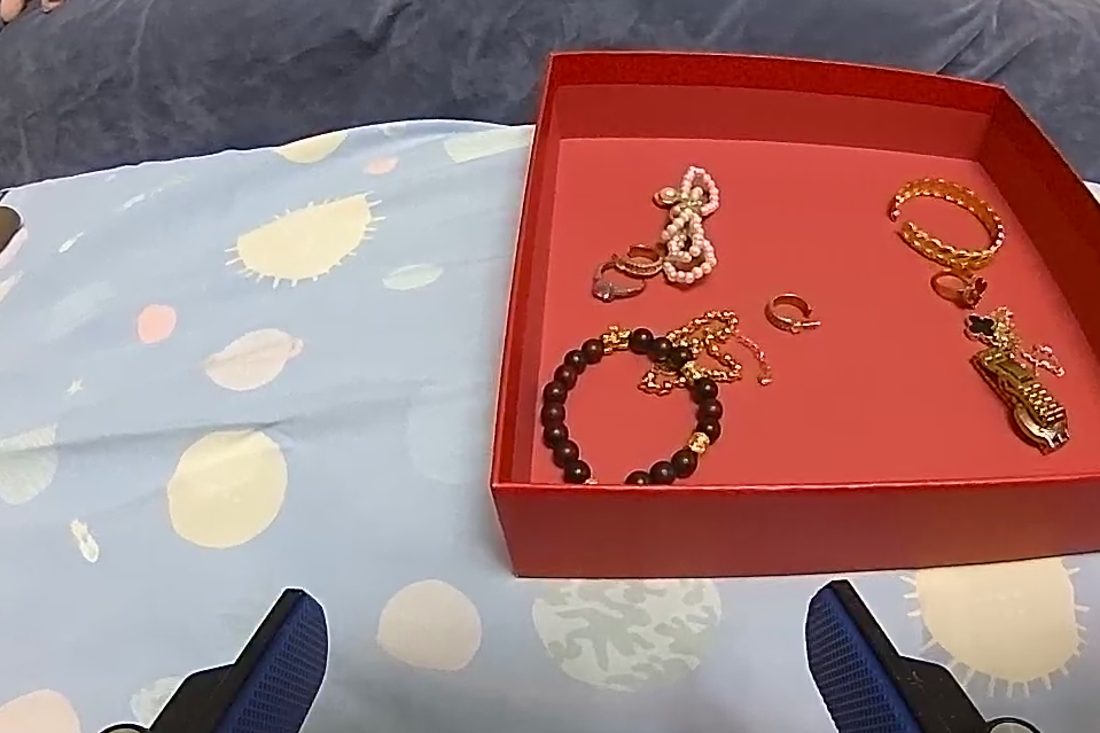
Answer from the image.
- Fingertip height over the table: 6.0 cm
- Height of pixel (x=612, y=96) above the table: 2.3 cm
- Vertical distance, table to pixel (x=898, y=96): 3.7 cm
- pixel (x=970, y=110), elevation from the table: 3.6 cm
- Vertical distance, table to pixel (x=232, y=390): 0.0 cm
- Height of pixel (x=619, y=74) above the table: 3.5 cm
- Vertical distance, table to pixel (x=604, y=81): 3.1 cm
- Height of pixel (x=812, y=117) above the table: 1.8 cm
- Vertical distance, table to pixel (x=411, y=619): 0.0 cm
